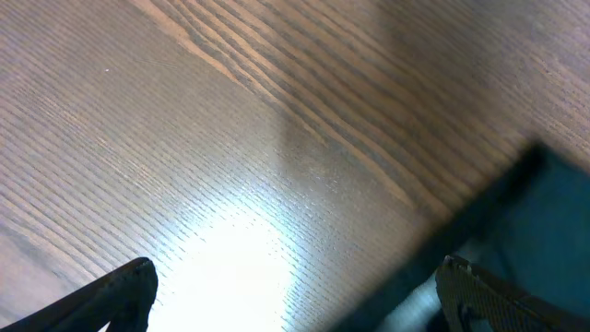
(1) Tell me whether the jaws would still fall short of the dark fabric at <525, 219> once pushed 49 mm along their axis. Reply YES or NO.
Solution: YES
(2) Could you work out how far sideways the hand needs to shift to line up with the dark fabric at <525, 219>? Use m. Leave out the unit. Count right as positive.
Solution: 0.164
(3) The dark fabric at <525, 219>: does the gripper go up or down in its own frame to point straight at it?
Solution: down
